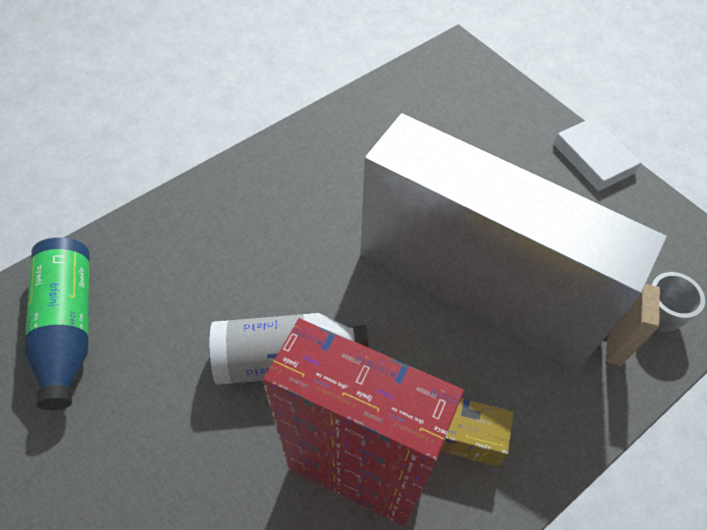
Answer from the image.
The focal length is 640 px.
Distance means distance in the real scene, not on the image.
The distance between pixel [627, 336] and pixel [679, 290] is 4.2 in.
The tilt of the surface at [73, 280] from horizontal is 48 deg.
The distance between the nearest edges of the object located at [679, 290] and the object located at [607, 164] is 5.8 in.
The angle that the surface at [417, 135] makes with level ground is 0 deg.
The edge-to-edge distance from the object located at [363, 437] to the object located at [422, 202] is 6.8 in.
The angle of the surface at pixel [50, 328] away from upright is 82 deg.
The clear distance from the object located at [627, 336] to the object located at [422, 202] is 0.3 in.
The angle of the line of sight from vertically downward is 32 deg.
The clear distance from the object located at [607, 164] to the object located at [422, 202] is 6.5 in.
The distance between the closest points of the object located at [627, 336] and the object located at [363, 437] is 8.8 in.
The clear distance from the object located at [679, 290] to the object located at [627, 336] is 0.6 in.
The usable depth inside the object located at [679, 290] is 1.9 in.
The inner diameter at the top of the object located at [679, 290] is 1.7 in.
